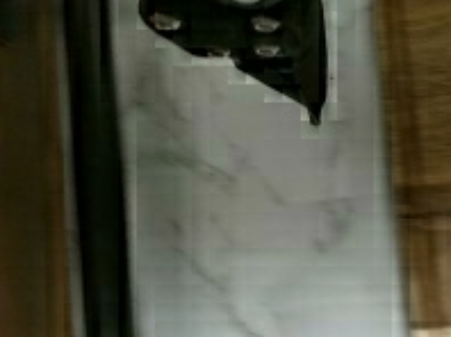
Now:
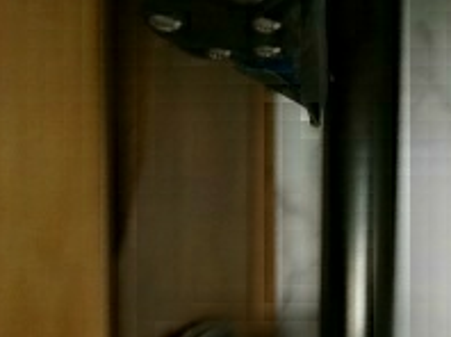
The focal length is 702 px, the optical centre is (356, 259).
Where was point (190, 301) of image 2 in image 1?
out of view
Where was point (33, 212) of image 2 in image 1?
out of view
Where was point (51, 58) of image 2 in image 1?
out of view
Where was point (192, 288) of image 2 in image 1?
out of view
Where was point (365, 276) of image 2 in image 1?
out of view
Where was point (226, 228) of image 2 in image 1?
out of view
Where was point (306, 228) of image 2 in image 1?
out of view
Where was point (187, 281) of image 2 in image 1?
out of view
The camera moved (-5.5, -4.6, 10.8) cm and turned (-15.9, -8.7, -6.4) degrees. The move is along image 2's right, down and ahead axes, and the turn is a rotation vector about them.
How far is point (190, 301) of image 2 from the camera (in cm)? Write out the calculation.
In image 1: out of view, so can't triangulate
Depth by eye ≈ 20.0 cm
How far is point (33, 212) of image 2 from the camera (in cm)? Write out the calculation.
In image 1: out of view, so can't triangulate
Depth by eye ≈ 15.3 cm
